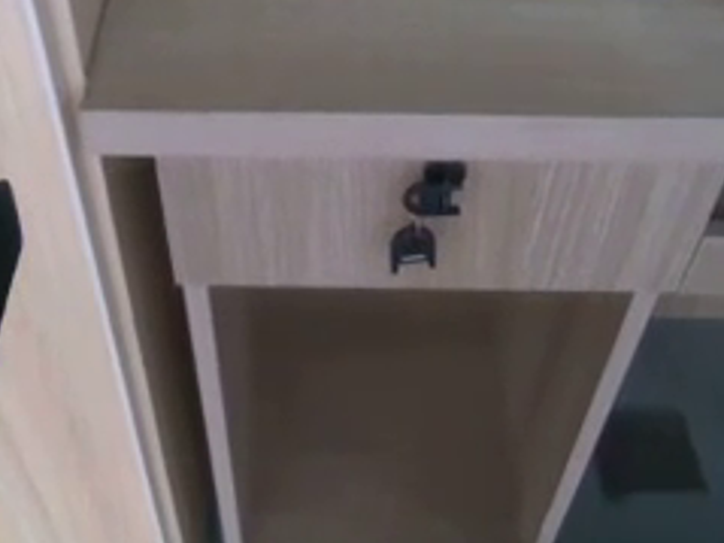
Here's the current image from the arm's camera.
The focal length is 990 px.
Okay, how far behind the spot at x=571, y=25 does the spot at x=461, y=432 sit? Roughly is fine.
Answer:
51 cm
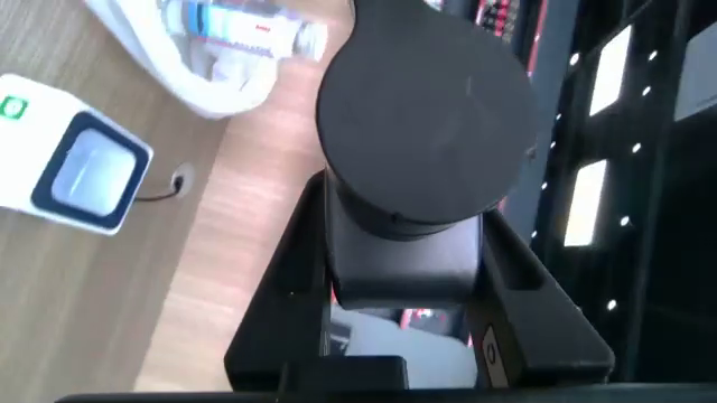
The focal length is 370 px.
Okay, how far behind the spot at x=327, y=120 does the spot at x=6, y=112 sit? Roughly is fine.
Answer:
20 cm
